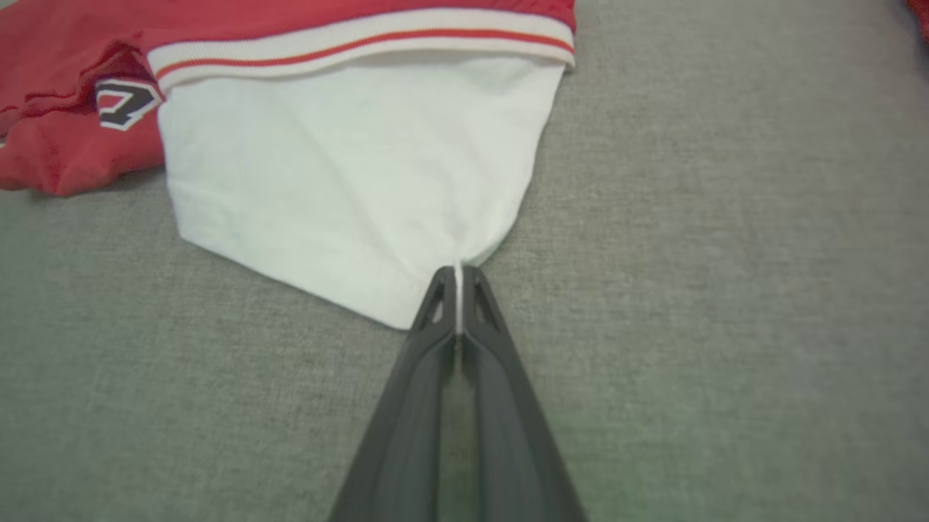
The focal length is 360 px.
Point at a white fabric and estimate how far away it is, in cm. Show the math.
Position in the image: (350, 169)
Edge pixels: (170, 189), (525, 189)
Apparent span = 525 - 170 = 355 px
Physical span ~ 11.8 cm
Distance from the camera = focal length * physical span / apparent span = 360 * 11.8 / 355 = 12.0 cm
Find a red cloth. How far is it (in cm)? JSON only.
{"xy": [78, 42], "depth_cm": 15.3}
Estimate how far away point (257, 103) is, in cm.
12.6
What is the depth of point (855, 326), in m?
0.084
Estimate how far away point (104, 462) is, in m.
0.087
